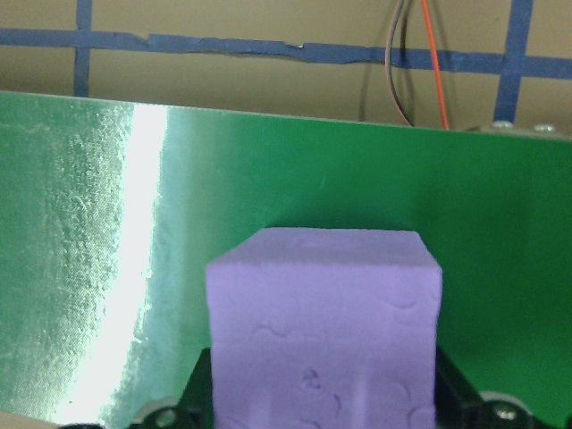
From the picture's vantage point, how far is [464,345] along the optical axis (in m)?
0.16

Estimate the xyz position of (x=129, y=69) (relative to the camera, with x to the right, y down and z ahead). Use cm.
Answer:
(-9.3, -8.4, 24.0)

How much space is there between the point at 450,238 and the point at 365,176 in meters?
0.04

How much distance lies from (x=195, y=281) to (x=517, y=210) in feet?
0.41

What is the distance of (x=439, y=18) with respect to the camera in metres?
0.21

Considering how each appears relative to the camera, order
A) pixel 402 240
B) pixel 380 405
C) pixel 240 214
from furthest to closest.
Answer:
pixel 240 214
pixel 402 240
pixel 380 405

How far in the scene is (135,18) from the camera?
0.23m

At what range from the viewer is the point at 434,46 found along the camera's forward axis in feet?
0.69

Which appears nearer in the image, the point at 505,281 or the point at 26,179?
the point at 505,281

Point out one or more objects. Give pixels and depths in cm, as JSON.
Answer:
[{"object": "purple block", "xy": [323, 331], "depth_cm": 11.4}]

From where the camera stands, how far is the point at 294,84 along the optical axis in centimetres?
22.4

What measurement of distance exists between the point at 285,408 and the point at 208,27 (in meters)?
0.20

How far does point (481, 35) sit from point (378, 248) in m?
0.14

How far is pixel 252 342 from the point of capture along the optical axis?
11.7 cm

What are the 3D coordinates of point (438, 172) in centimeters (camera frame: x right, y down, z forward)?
(5.4, -1.5, 15.0)

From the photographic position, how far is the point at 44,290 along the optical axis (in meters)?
0.18

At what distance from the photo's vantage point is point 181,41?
0.23 m

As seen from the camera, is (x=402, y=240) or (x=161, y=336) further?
(x=161, y=336)
